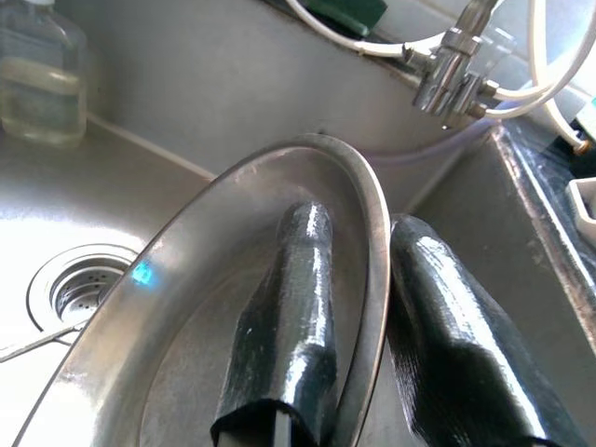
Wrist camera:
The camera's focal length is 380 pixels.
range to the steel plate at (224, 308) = 19 centimeters.
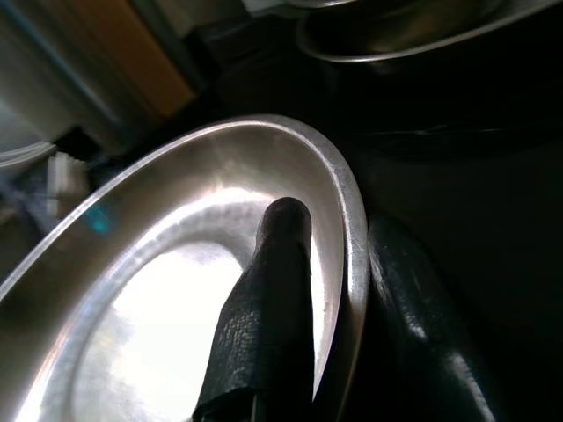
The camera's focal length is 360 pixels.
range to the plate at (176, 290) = 17 centimeters.
